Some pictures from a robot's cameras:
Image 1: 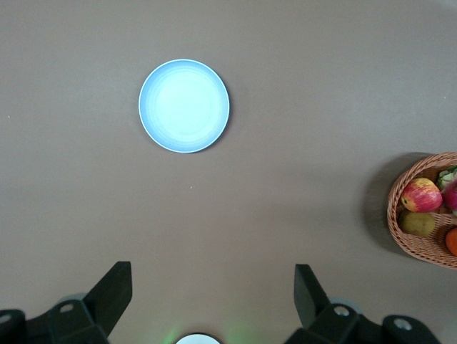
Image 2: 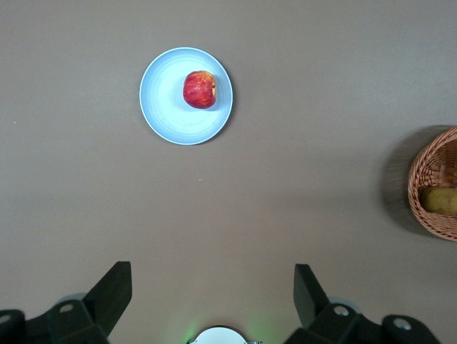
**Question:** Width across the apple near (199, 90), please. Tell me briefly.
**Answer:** A gripper closing on the apple near (199, 90) needs an opening of about 6.1 cm.

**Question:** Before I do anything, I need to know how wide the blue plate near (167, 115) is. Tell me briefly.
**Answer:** The width of the blue plate near (167, 115) is 20.1 cm.

